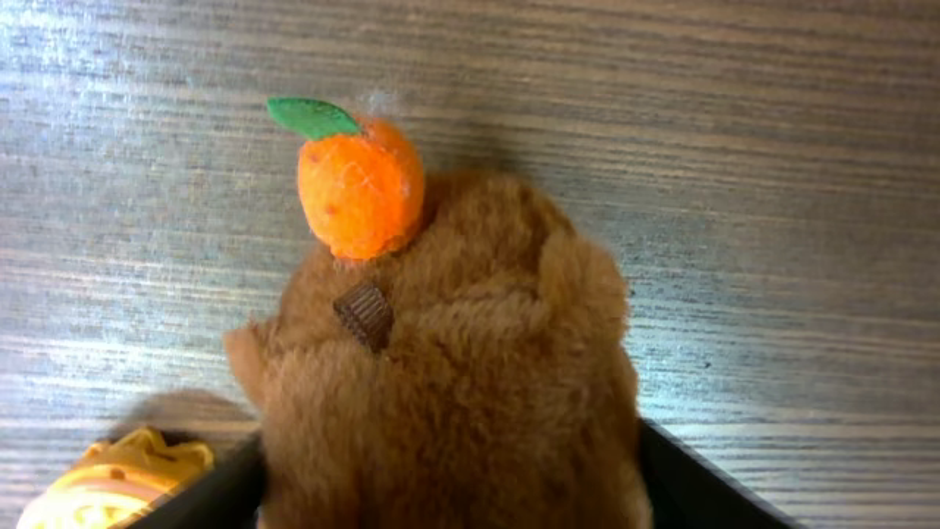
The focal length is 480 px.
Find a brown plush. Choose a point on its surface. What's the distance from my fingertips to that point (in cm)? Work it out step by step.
Where the fingertips would meet: at (464, 437), depth ~ 9.5 cm
Brown plush: at (461, 428), depth ~ 6.4 cm
Forward = object depth - fingertip depth = 6.4 - 9.5 = -3.1 cm
Right of the fingertips ~ 0.0 cm
Down from the fingertips ~ -1.3 cm
Distance = sqrt(forward**2 + right**2 + down**2) = sqrt((-3.1)**2 + 0.0**2 + (-1.3)**2) = 3.4 cm
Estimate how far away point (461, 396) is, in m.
0.065
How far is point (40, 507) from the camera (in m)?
0.122
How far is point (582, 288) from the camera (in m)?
0.069
